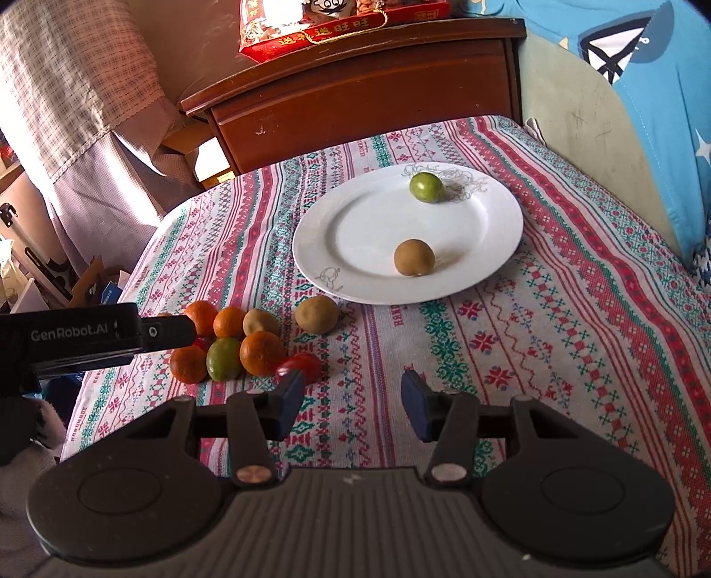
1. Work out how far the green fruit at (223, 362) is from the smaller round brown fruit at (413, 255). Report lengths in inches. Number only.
6.1
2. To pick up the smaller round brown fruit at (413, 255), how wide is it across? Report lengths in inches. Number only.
1.2
